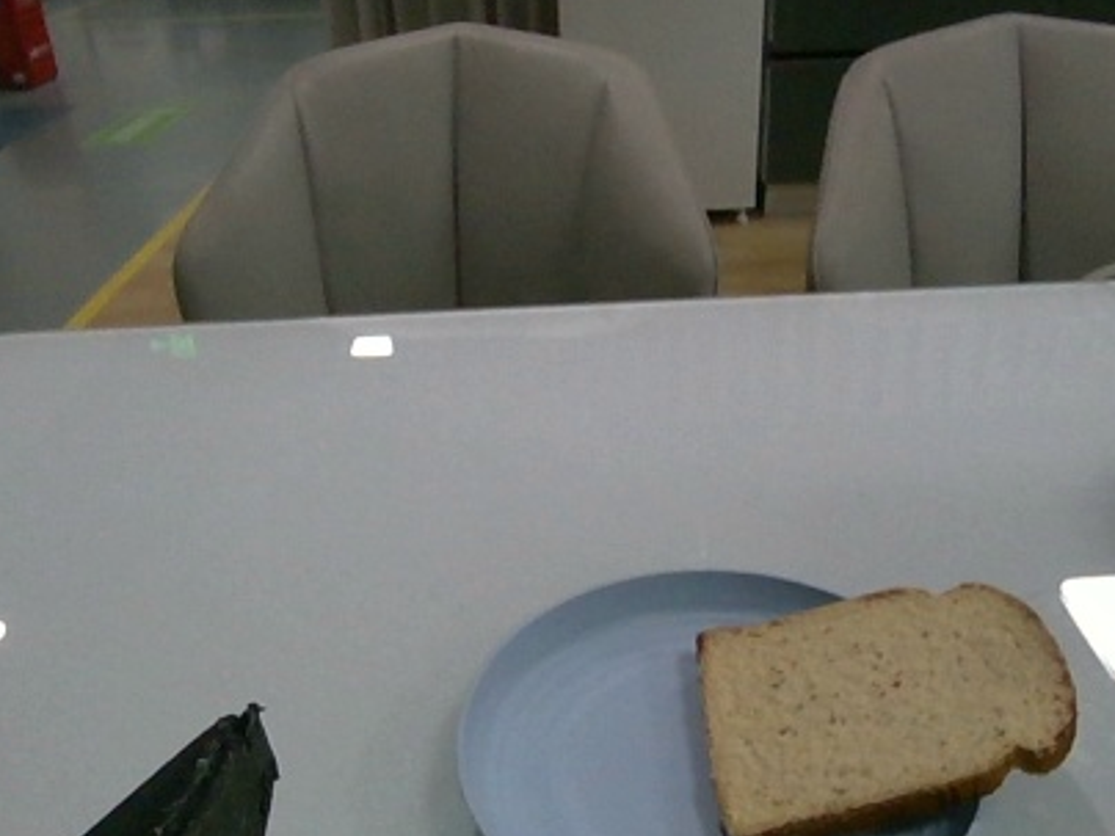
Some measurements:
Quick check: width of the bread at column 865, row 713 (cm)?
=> 13.2 cm.
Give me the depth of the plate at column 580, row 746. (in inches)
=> 17.4 in.
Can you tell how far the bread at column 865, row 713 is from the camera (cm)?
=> 40.7 cm.
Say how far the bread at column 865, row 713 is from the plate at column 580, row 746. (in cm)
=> 11.3 cm.
